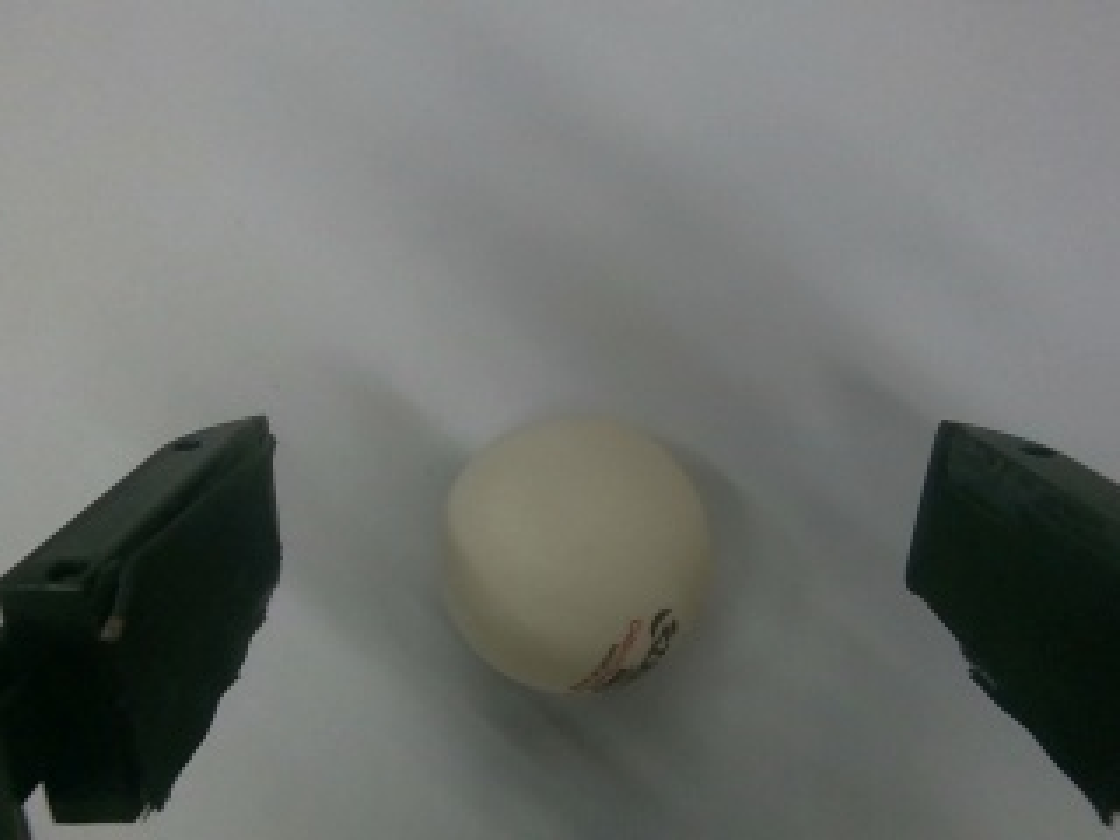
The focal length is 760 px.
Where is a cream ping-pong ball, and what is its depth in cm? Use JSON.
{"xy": [575, 523], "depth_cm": 9.8}
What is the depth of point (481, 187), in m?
0.15
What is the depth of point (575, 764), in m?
0.13
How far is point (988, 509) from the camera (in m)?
0.08
